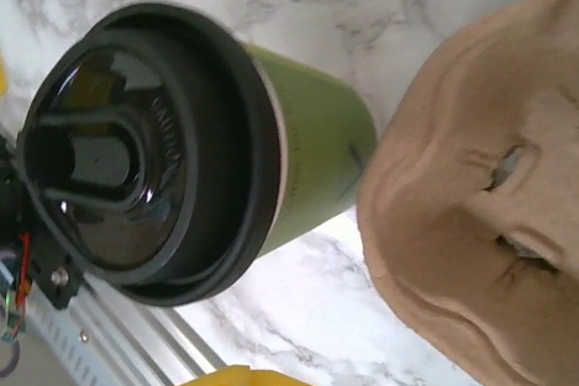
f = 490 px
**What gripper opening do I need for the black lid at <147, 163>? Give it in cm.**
7.9 cm.

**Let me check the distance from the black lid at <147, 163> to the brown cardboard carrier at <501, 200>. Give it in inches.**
5.0 in.

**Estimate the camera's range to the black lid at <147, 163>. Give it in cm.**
12.3 cm.

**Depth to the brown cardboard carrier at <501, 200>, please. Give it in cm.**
17.3 cm.

